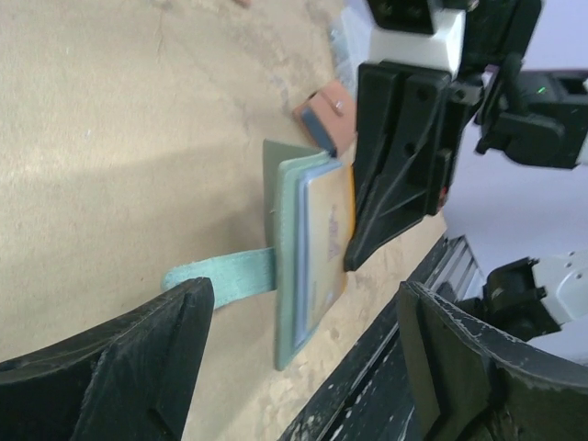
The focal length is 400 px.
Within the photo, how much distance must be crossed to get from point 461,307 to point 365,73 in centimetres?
37.1

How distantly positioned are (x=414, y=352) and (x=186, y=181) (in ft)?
0.742

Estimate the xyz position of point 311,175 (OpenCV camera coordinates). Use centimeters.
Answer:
(0.9, -2.1, 18.4)

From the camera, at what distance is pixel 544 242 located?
2.255 feet

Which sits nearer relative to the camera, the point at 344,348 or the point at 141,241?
the point at 141,241

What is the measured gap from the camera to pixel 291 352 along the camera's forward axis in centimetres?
20.2

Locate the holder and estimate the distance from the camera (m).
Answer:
[283, 230], 0.180 m

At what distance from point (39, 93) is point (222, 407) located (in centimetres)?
22.1

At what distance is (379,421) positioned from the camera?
0.368 m

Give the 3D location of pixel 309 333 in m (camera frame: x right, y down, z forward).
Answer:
(0.009, 0.061, 0.214)

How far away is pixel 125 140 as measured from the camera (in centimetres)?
27.5

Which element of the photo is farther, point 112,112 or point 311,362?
point 311,362

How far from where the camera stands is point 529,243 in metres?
0.702

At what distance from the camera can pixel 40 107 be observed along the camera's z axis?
0.240 m

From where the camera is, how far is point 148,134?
290 mm

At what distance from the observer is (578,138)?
0.287 meters

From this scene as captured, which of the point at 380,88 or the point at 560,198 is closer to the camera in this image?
the point at 380,88

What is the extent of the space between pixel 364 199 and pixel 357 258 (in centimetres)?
3.8
